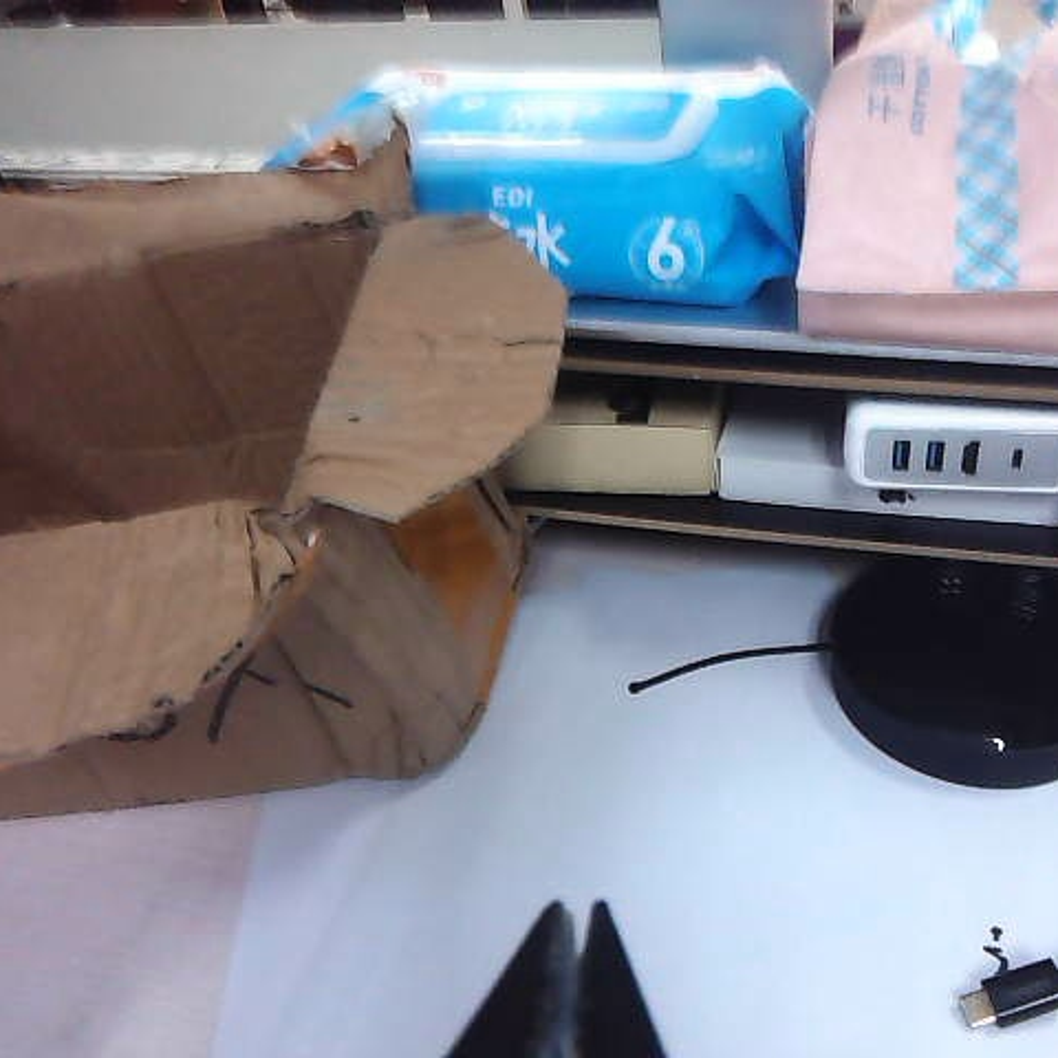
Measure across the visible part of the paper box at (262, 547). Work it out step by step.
Physical span ≈ 19.5 cm
Edge pixels: (262, 175), (262, 787)
Span in the image = 787 - 175 = 612 px
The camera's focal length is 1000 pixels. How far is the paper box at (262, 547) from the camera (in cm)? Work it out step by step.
Distance from the camera = focal length * physical span / span in the image = 1000 * 19.5 / 612 = 31.9 cm
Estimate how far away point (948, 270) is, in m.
0.286
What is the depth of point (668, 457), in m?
0.372
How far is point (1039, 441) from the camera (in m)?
0.323
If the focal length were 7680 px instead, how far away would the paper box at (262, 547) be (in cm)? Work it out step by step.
Distance from the camera = focal length * physical span / span in the image = 7680 * 19.5 / 612 = 244.7 cm
